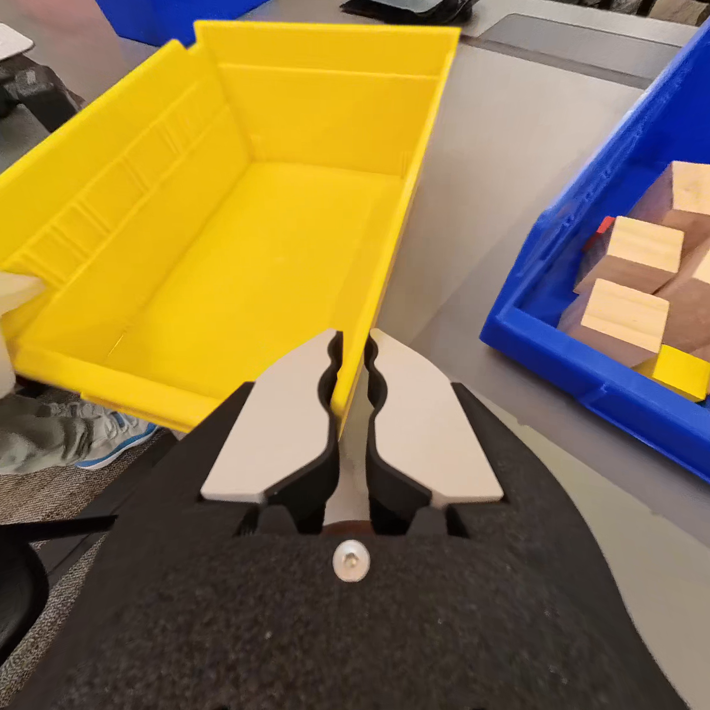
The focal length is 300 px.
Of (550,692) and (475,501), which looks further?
(475,501)

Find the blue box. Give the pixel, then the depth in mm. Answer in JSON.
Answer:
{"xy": [568, 357], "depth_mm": 152}

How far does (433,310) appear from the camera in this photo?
0.229 m

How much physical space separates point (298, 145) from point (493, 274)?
222 millimetres

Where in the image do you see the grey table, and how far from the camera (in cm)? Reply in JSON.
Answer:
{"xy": [499, 161], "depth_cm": 29.9}

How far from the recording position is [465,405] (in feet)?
0.281

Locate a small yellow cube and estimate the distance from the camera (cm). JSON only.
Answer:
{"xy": [680, 370], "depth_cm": 16.7}

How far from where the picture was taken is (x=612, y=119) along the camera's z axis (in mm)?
314

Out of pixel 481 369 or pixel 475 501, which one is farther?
pixel 481 369

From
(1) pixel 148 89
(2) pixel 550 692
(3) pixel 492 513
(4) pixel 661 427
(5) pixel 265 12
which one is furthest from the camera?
(5) pixel 265 12

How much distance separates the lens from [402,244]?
261 millimetres

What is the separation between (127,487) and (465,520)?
1.108 m

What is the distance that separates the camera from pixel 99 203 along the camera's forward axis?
0.195 meters

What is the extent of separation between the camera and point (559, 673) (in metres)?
0.039

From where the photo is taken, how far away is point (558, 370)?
16.1 cm

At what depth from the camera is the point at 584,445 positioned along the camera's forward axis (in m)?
0.179

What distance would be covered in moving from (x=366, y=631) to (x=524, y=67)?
22.11 inches

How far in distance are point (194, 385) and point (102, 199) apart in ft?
0.444

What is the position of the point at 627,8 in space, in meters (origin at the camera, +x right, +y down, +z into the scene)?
(1.647, -2.094, 1.801)

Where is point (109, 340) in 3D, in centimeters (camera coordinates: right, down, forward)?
(-18.3, -1.1, 22.2)
